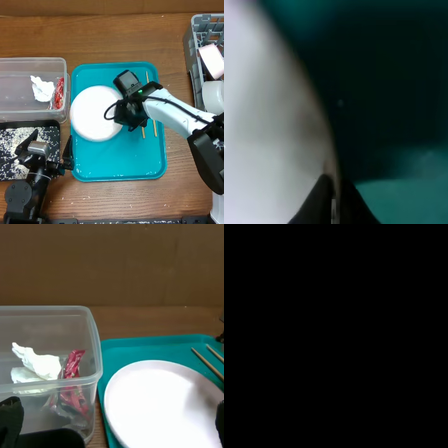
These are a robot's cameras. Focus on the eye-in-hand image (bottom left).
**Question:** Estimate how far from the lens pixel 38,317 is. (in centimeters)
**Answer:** about 33.4 centimeters

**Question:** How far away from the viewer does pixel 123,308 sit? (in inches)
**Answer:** about 24.2 inches

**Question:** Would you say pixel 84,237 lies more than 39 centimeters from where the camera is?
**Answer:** yes

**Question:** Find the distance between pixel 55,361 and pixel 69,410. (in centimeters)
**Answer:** about 10.6 centimeters

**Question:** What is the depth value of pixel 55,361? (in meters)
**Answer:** about 0.309 meters

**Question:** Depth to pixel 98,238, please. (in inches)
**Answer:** about 20.2 inches

